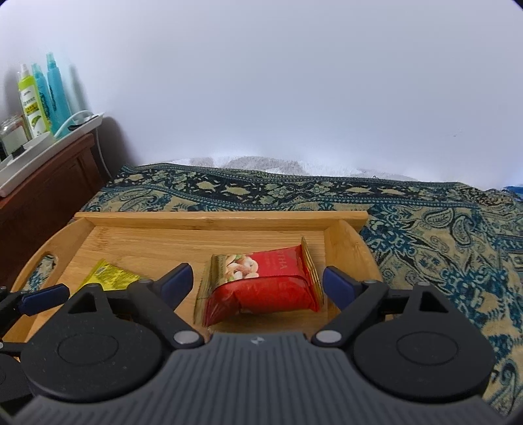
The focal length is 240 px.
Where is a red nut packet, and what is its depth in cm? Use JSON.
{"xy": [273, 280], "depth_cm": 14.5}
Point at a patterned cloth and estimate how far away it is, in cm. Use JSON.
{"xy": [456, 236], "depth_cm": 21.2}
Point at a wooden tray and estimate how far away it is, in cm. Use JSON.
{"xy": [147, 244], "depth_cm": 24.2}
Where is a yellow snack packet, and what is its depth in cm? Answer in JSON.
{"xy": [113, 278], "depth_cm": 18.9}
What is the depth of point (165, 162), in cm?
44.9
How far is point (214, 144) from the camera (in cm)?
42.9
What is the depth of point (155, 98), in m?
0.40
